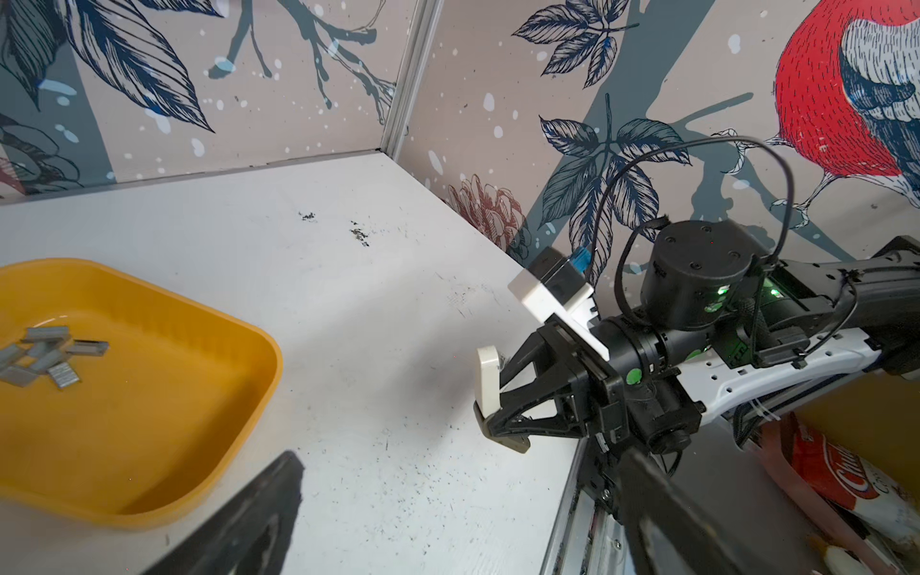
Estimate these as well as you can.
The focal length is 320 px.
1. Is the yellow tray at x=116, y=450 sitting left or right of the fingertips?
left
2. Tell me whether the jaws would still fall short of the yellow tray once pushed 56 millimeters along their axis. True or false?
true
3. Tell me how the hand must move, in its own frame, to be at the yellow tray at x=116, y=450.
left 288 millimeters; down 157 millimeters; forward 128 millimeters
